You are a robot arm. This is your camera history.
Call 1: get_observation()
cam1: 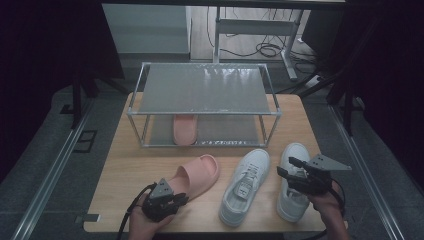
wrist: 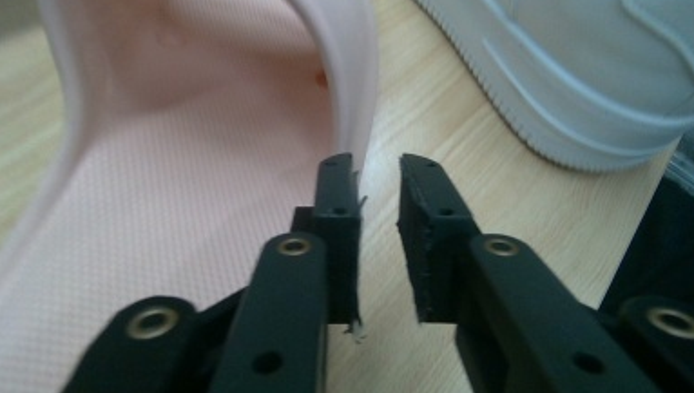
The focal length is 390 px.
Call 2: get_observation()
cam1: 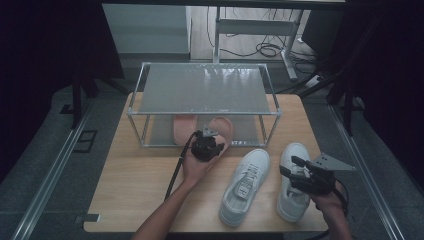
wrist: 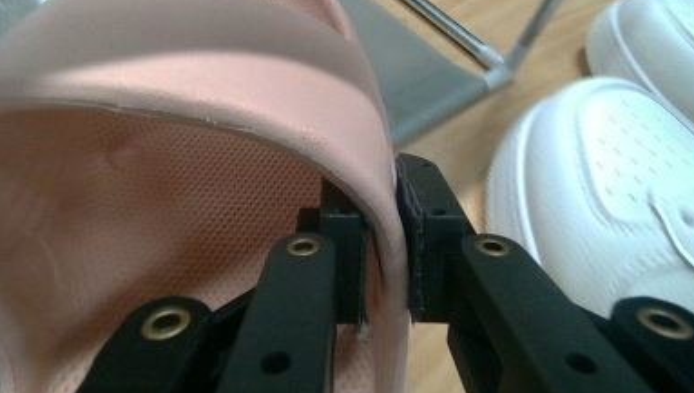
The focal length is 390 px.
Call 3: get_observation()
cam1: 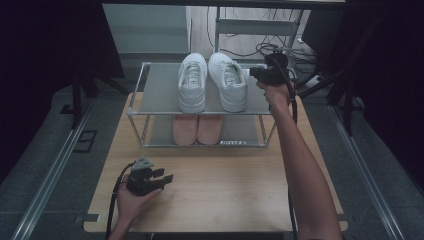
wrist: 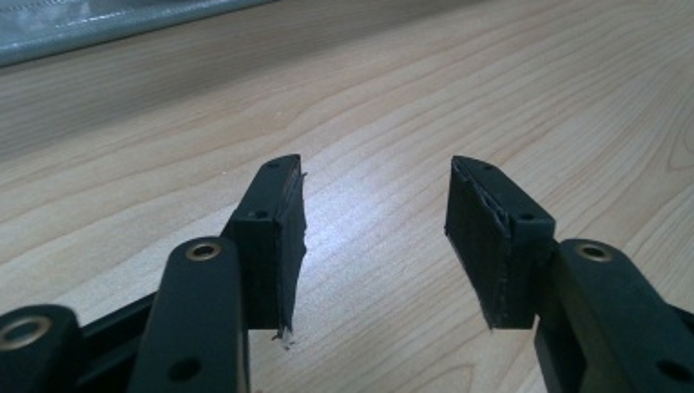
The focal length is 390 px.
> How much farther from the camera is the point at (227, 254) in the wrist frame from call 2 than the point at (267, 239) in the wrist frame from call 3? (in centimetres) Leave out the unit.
6.4
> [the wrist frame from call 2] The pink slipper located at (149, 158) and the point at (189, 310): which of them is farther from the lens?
pink slipper located at (149, 158)
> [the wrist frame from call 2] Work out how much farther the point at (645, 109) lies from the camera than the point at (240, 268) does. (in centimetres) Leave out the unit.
3.1
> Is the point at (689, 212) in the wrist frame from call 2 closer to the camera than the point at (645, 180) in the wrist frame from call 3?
yes
